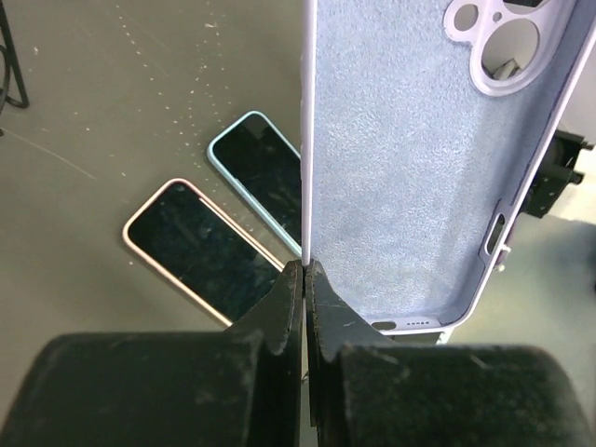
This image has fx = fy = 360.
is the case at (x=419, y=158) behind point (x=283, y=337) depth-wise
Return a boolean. true
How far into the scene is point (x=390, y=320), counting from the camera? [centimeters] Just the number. 16.8
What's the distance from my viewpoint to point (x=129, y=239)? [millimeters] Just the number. 300
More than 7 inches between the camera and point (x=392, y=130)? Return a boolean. false
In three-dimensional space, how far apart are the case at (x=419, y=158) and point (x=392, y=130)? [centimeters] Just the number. 1.5
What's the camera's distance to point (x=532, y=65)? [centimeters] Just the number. 10.3
